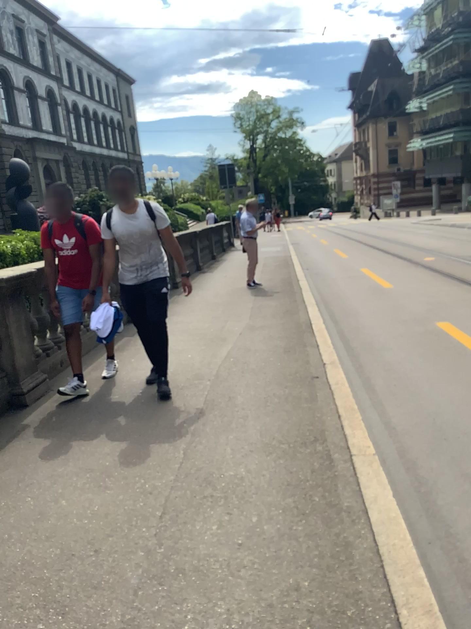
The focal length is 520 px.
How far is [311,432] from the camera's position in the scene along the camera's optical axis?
3.35 metres

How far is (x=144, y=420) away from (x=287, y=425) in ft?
3.40

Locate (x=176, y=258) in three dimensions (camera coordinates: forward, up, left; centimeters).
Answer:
(428, 41, 48)

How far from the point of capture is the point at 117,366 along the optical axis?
16.3ft

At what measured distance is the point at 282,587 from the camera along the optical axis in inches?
78.6

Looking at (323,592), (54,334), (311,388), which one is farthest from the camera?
(54,334)

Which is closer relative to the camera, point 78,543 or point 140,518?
point 78,543

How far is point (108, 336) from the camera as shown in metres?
4.22

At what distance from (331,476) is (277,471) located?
0.99 feet

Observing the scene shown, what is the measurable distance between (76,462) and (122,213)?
1.99m

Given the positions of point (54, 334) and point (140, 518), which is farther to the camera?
point (54, 334)

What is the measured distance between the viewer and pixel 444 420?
356 cm

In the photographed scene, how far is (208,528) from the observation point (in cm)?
242

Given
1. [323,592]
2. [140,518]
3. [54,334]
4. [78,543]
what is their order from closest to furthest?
1. [323,592]
2. [78,543]
3. [140,518]
4. [54,334]

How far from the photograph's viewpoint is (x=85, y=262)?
171 inches

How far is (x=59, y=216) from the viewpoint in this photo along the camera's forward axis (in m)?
4.21

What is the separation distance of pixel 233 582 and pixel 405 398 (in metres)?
2.41

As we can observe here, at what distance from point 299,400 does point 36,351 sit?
2.21 metres

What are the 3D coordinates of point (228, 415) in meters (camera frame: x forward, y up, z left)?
(3.74, -0.78, 0.05)

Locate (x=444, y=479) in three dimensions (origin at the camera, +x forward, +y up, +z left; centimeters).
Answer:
(281, -93, -114)

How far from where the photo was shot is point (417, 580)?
79.0 inches

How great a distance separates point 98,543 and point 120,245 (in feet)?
8.15
